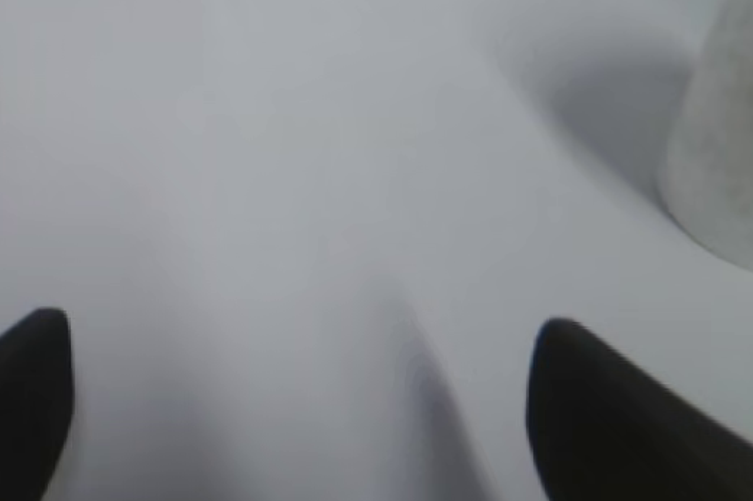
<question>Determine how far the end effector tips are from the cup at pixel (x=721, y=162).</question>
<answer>Close to 0.116 m.</answer>
